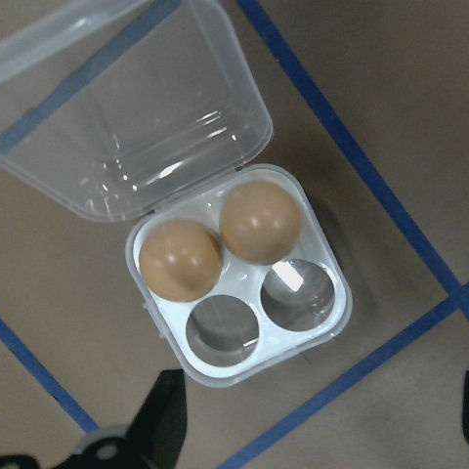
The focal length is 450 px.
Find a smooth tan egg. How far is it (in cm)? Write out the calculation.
Location: (181, 253)
Edge pixels: (139, 260), (222, 260)
Span in pixels = 222 - 139 = 83 px
Real span ≈ 4.1 cm
Distance from the camera = focal length * real span / span in pixels = 450 * 4.1 / 83 = 22.2 cm
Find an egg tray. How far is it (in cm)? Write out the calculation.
Location: (259, 342)
Edge pixels: (197, 190), (277, 361)
Span in pixels = sqrt((277 - 197)^2 + (361 - 190)^2) = 189 px
Real span ≈ 10.4 cm
Distance from the camera = focal length * real span / span in pixels = 450 * 10.4 / 189 = 24.8 cm
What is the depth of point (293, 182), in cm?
22.9
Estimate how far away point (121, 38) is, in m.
0.255
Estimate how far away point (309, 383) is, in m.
0.287
